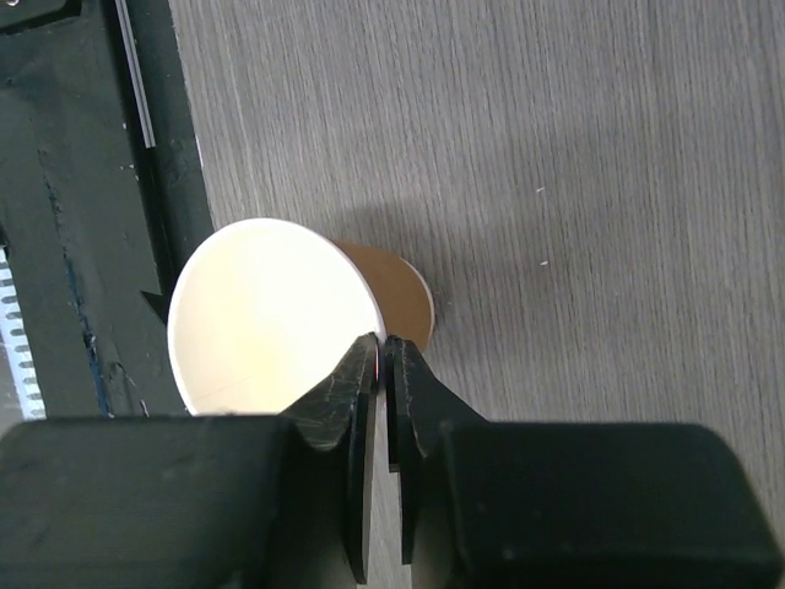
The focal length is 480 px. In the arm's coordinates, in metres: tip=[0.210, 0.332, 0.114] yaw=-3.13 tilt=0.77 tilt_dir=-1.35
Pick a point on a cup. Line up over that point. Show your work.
Cup: at (274, 300)
Where the gripper would land: (406, 329)
Offset right in the image ≈ -0.049 m
Offset up in the image ≈ 0.012 m
Image right, in the arm's axes = (cos(yaw), sin(yaw)) = (cos(-3.13), sin(-3.13)) = (-1.000, -0.012)
Image up, in the arm's axes = (-sin(yaw), cos(yaw)) = (0.012, -1.000)
Move = offset right × image right + offset up × image up = -0.049 × (-1.000, -0.012) + 0.012 × (0.012, -1.000) = (0.049, -0.011) m
Goal = tip + move = (0.210, 0.332) + (0.049, -0.011) = (0.259, 0.321) m
Length of the move = √(0.049² + (-0.011)²) = 0.050 m
Lined up to begin with (within 0.02 m)? 0.050 ≥ 0.02, so no
